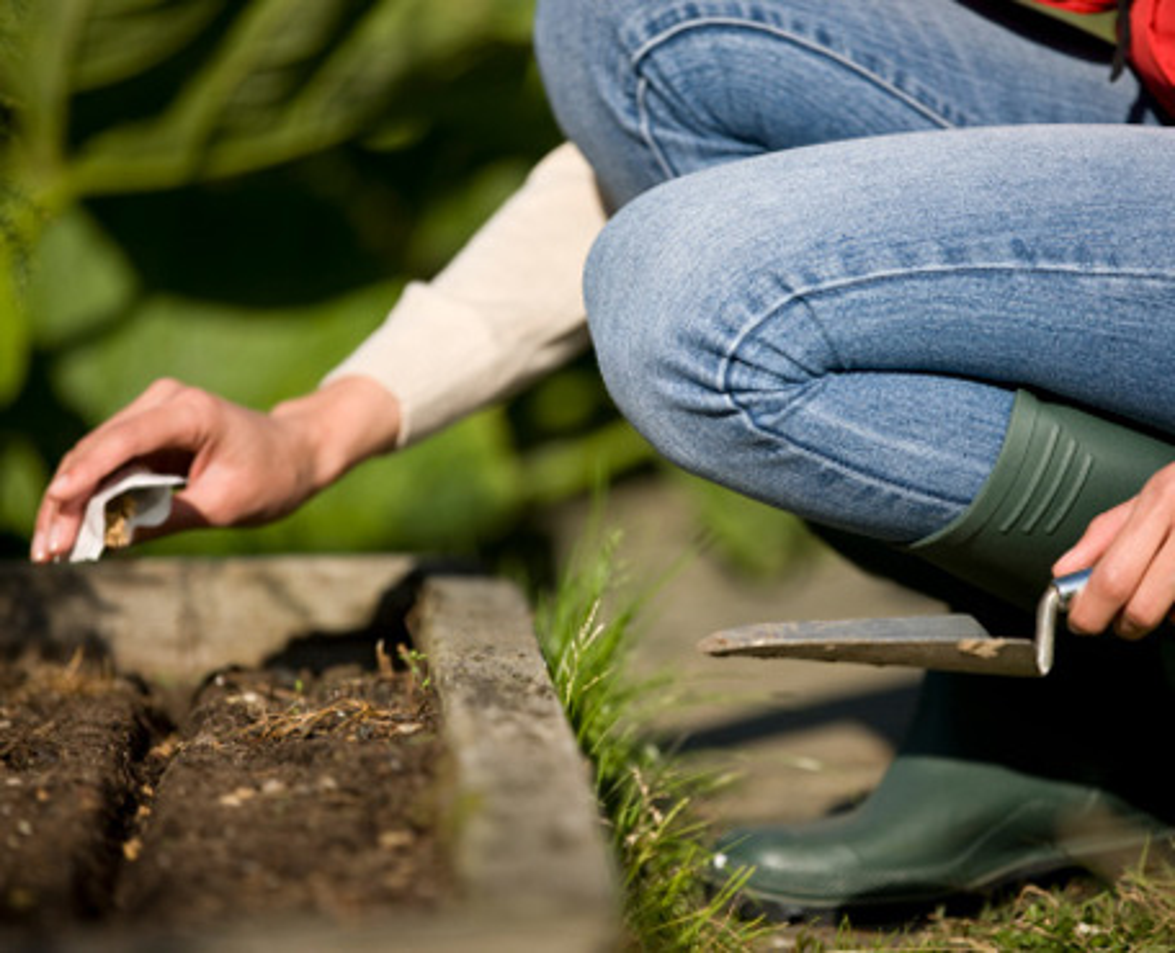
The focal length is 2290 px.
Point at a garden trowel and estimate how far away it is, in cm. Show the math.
Pixel: (910, 637)
Opposite edges: (699, 647), (1055, 632)
Apparent span = √((1055 − 699)² + (647 − 632)²) = 356 px
Physical span ≈ 17.1 cm
Distance from the camera = focal length × physical span ÷ apparent span = 2290 × 17.1 ÷ 356 = 110.0 cm
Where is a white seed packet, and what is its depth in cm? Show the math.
Pixel: (124, 511)
Opposite edges: (70, 555), (171, 475)
Apparent span = √((171 − 70)² + (555 − 475)²) = 129 px
Physical span ≈ 6.8 cm
Distance from the camera = focal length × physical span ÷ apparent span = 2290 × 6.8 ÷ 129 = 120.7 cm
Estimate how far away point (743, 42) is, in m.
1.25
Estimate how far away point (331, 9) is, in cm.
150.2
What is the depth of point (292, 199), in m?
1.74
